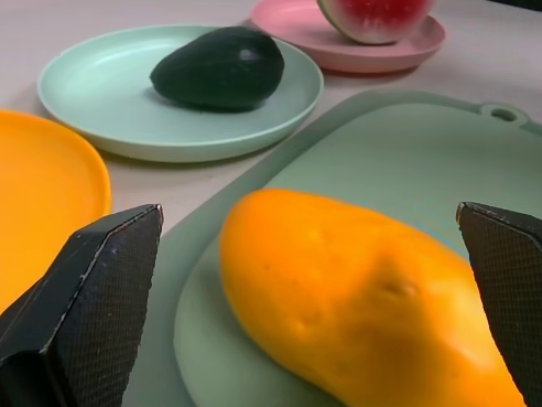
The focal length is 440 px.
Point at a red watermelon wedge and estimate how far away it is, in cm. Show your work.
Position in the image: (376, 6)
Edges: (317, 2), (428, 16)
Size in pixels = √((428 − 317)² + (16 − 2)²) = 112 px
Real size ≈ 10.2 cm
Depth = focal length × real size ÷ size in pixels = 440 × 10.2 ÷ 112 = 40.1 cm
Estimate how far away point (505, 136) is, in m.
0.293
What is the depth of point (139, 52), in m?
0.368
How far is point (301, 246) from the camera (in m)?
0.131
